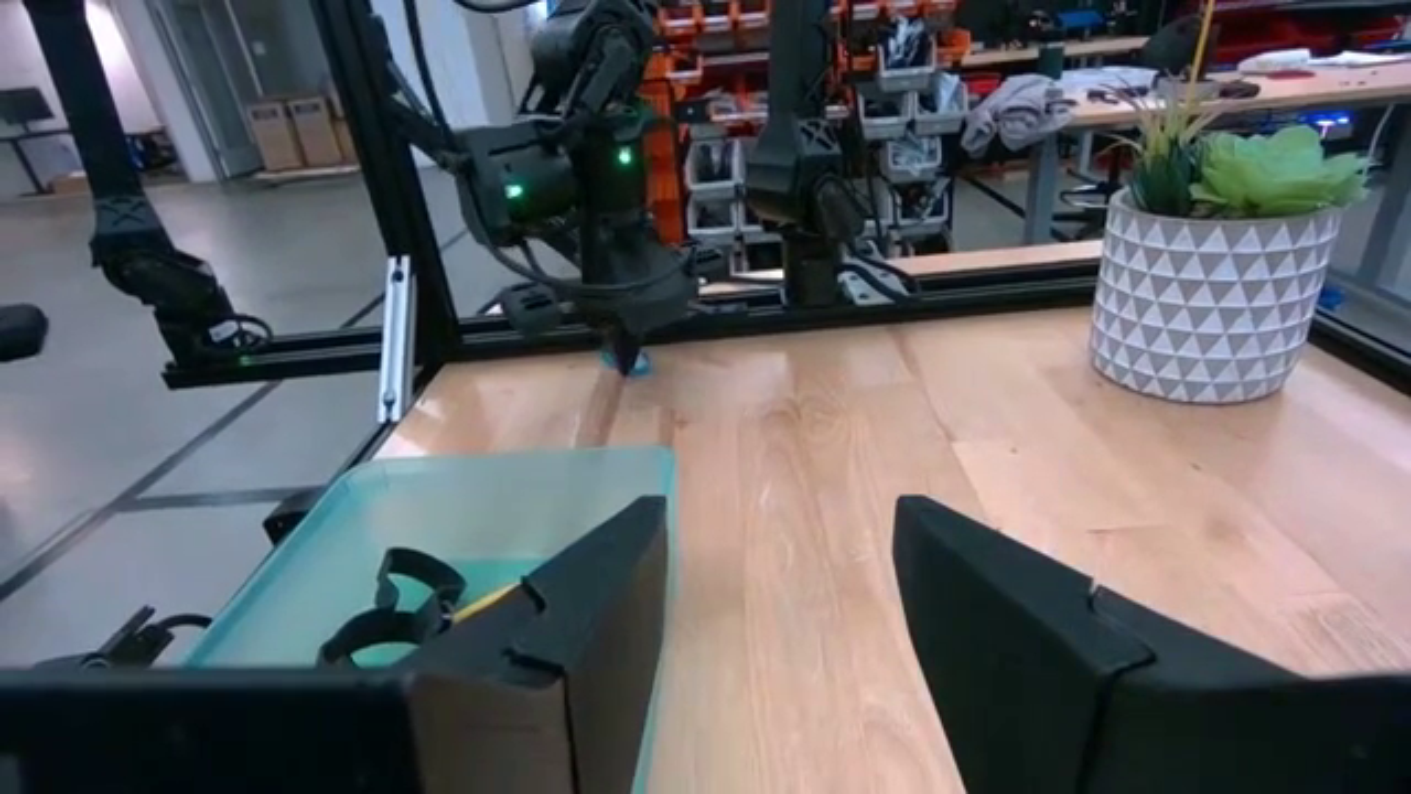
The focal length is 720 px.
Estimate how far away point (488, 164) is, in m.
0.446
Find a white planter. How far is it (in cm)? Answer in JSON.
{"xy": [1213, 283], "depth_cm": 44.2}
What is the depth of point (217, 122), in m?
5.130
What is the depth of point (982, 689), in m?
0.080
